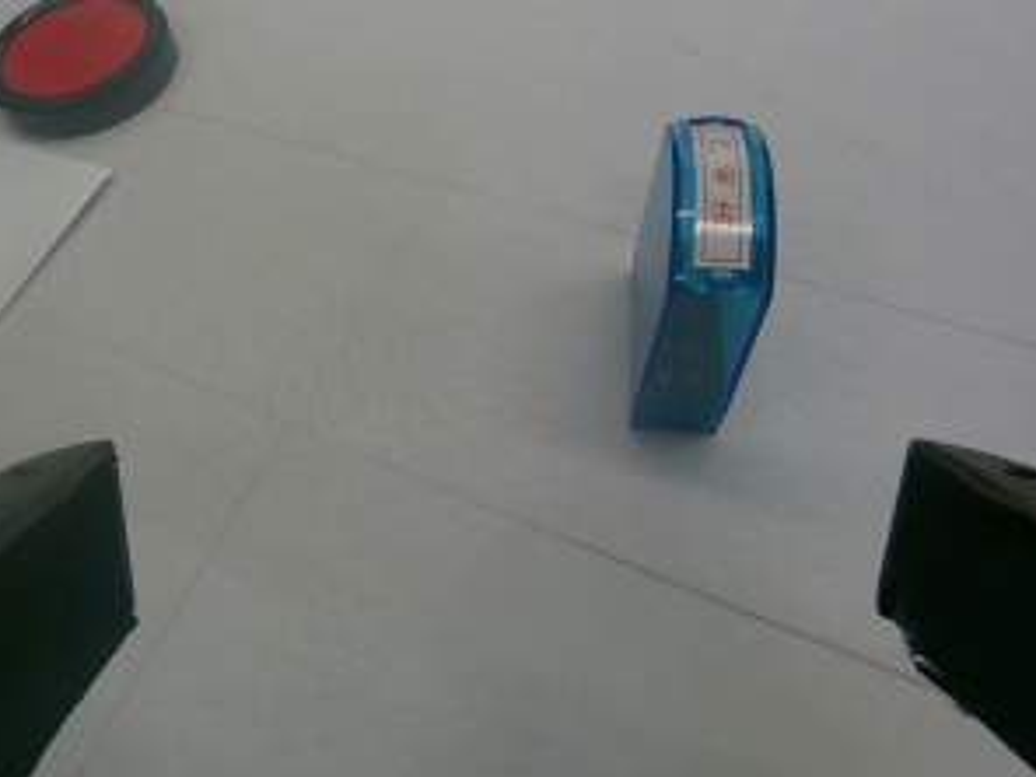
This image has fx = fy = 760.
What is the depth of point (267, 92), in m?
0.266
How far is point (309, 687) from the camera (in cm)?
16.9
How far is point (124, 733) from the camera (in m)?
0.170
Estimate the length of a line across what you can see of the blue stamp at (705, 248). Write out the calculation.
Physical span ≈ 7.1 cm
Opposite edges: (690, 433), (716, 116)
Apparent span = sqrt((716 - 690)^2 + (433 - 116)^2) = 318 px
